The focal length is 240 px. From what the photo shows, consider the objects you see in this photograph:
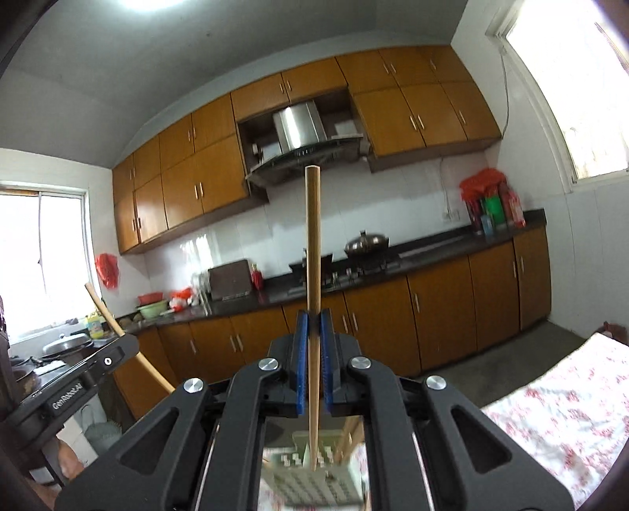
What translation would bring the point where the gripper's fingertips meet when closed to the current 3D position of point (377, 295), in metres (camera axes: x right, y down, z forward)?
(0.345, 0.181, 1.160)

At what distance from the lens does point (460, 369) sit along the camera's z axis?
46.67 inches

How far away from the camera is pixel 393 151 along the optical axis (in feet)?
4.637

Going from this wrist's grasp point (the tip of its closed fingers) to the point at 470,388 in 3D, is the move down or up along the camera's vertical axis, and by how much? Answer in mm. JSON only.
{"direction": "down", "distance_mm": 696}

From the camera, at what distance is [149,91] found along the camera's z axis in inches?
53.28

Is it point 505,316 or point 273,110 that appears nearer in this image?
point 505,316

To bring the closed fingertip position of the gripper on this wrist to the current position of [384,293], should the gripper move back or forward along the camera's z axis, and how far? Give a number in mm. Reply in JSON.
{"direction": "forward", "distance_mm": 1154}

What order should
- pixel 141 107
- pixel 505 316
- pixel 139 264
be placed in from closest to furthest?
pixel 505 316 < pixel 141 107 < pixel 139 264

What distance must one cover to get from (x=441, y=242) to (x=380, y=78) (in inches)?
52.56

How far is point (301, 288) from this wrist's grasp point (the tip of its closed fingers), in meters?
1.391

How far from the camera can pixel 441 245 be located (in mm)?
1611

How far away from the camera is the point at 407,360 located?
4.236 ft

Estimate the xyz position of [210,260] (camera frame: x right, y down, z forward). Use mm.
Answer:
(-929, 47, 2045)

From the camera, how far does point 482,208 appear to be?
59.67 inches

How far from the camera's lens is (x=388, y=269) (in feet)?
4.458

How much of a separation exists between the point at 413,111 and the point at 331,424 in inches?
80.36

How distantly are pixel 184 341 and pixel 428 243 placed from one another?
1.977m

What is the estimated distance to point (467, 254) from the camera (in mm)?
1195

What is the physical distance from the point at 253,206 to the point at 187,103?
1218 mm

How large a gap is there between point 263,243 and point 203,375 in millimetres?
1162

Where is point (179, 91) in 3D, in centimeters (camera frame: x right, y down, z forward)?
(-121.5, -148.0, 156.7)

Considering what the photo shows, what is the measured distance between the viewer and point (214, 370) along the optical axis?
4.869ft

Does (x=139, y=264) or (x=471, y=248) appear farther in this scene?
(x=139, y=264)

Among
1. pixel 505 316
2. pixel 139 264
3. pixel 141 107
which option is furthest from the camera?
pixel 139 264

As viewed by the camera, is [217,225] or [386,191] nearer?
[386,191]

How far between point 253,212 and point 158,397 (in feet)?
5.568

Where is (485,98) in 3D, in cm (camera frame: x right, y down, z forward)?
(134.2, -122.9, 124.4)
